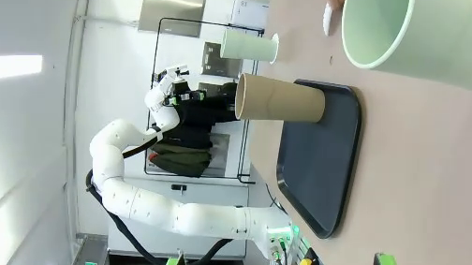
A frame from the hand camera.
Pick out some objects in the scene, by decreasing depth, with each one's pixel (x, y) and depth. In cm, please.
light green cup: [236, 44]; 92.6 cm
black tray: [316, 161]; 65.2 cm
brown paper cup: [260, 97]; 58.0 cm

